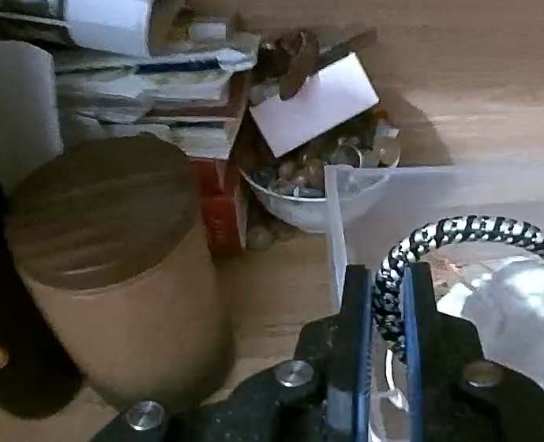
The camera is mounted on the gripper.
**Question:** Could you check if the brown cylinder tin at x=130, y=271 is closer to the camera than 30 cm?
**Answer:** Yes.

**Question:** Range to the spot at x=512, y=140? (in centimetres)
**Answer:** 36.8 cm.

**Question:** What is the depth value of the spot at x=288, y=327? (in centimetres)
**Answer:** 27.5 cm.

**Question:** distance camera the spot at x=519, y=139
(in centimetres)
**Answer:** 36.7 cm.

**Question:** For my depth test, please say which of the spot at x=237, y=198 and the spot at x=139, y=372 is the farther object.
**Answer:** The spot at x=237, y=198.

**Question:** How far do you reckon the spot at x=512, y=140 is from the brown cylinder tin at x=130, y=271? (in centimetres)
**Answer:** 33.1 cm.

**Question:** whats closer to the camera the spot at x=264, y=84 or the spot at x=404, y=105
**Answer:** The spot at x=264, y=84.

